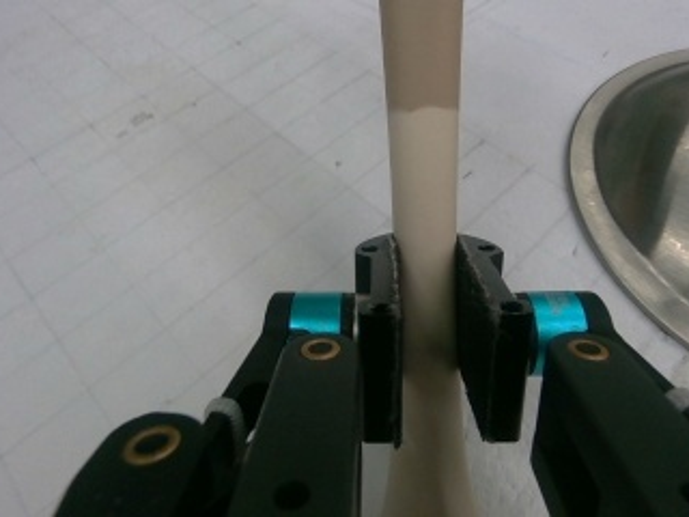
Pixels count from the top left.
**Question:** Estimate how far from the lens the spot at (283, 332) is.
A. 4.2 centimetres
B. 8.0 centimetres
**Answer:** B

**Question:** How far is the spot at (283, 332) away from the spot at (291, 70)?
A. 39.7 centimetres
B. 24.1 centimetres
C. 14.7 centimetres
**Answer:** C

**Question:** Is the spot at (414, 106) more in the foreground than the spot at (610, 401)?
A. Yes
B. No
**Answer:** B

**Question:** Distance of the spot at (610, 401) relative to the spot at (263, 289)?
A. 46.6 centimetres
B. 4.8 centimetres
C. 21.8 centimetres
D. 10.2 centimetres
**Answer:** D

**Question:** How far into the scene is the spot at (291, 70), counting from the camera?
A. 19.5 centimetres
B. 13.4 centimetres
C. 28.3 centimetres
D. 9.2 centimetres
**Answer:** A

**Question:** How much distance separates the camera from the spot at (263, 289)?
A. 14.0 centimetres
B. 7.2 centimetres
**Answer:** A

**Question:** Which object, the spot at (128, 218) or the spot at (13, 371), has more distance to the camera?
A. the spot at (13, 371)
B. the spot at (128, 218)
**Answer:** B

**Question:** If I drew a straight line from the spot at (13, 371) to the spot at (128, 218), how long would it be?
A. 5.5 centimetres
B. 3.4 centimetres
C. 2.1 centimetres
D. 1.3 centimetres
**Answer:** A

